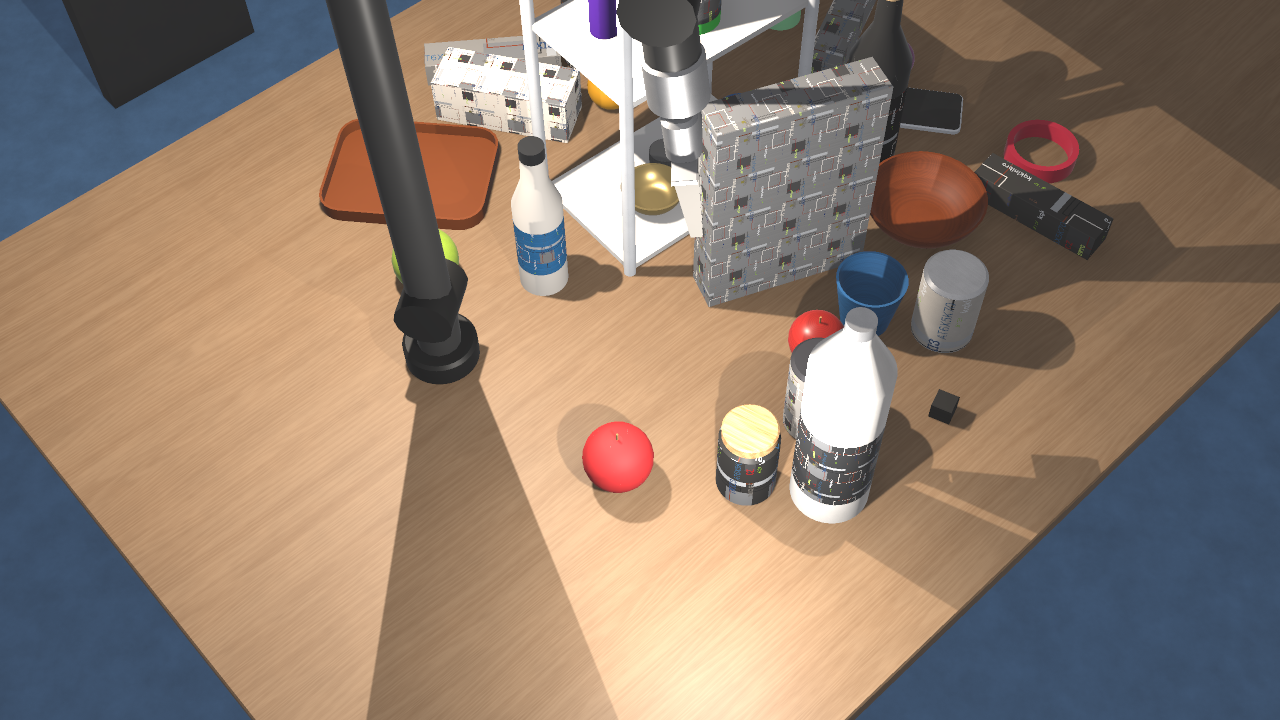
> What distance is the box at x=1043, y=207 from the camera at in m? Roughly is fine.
1.8 m
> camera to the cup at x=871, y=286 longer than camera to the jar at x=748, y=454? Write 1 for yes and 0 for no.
1
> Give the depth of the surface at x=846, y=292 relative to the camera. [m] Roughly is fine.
1.7 m
